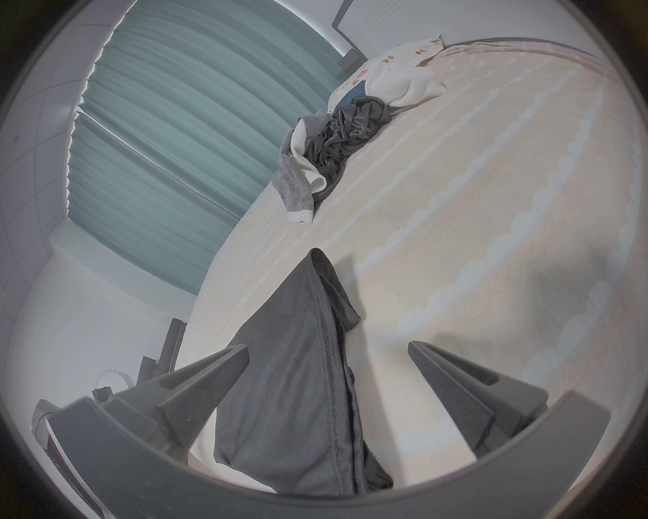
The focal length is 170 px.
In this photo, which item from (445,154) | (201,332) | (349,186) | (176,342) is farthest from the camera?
(176,342)

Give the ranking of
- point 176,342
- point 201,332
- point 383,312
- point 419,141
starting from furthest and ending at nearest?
1. point 176,342
2. point 201,332
3. point 419,141
4. point 383,312

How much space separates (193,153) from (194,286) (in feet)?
6.004

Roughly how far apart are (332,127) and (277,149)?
1.246m

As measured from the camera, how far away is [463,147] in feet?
0.482

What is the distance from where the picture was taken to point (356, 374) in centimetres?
12.8

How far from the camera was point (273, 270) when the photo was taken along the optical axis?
1.118ft

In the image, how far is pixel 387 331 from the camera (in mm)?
130

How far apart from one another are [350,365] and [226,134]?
5.669ft

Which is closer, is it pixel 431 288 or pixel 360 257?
pixel 431 288

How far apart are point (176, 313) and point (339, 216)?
9.290 feet

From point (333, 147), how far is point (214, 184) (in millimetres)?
1572

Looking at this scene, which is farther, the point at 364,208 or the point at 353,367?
the point at 364,208

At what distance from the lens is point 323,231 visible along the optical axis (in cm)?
27.5

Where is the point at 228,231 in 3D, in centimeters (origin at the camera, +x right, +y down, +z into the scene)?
(-103.9, -30.6, 176.8)

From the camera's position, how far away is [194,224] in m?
1.619

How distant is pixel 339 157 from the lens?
355mm

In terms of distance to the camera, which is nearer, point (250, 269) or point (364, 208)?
point (364, 208)

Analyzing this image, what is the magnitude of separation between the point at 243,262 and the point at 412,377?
0.560 meters

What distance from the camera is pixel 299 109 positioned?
3.713ft

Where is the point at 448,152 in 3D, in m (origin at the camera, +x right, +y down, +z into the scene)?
(0.149, -0.128, 0.162)

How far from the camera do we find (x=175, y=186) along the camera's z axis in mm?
1302

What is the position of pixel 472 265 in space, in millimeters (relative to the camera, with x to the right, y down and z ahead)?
(108, 4, 103)
